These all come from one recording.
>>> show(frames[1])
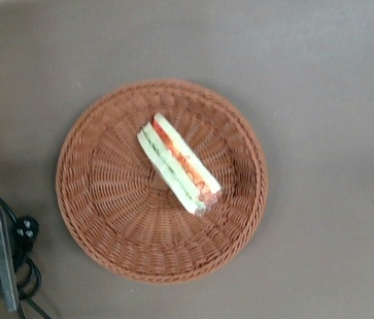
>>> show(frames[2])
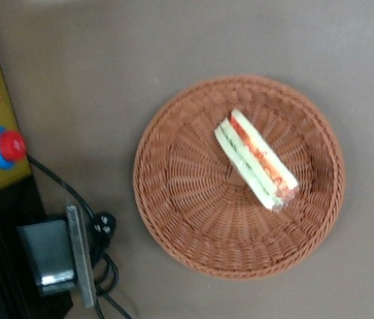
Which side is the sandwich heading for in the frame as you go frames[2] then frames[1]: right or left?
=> Left
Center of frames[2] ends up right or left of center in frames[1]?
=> Left
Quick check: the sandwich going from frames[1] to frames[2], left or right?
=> Right
